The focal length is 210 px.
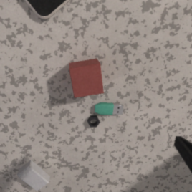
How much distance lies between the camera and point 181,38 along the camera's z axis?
0.24 metres

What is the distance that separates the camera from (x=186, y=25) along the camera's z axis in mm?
233

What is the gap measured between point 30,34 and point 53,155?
0.15 metres

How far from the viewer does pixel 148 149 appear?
0.919 ft

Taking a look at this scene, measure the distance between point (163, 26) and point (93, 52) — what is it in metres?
0.08

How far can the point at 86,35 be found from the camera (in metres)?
0.22

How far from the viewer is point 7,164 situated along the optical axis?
26.4 cm

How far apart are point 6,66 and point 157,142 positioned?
0.678ft

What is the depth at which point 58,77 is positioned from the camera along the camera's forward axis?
0.23 meters

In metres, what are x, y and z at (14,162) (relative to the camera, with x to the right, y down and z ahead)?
(-0.106, 0.088, 0.264)

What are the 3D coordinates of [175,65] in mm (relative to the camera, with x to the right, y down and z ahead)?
(89, -34, 246)

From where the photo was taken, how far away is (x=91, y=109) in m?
0.25

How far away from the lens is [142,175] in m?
0.29

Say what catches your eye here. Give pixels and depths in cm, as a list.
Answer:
- nut [95, 123]: 25.5 cm
- cube [86, 77]: 20.7 cm
- block [33, 175]: 25.7 cm
- plug [108, 108]: 24.5 cm

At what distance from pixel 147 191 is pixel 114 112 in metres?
0.14
